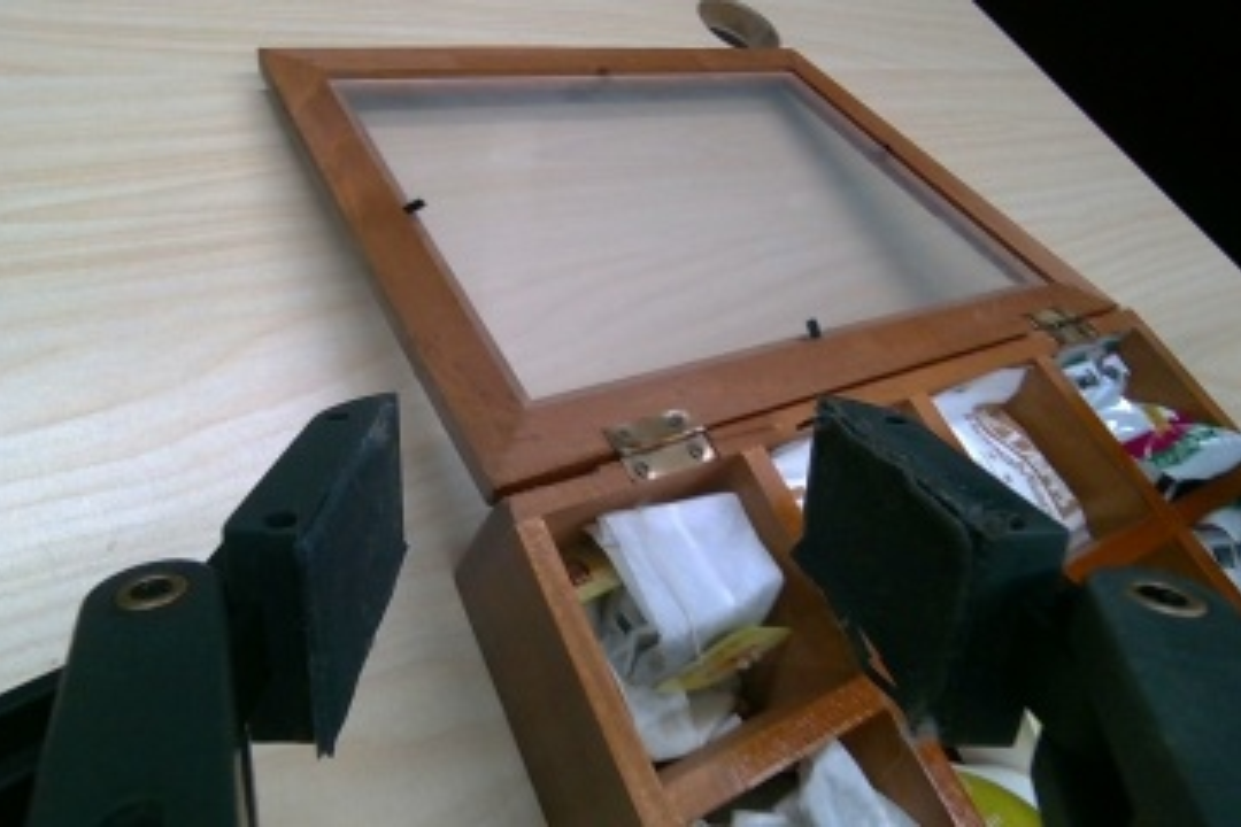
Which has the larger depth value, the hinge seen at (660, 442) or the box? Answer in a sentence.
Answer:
The box is deeper.
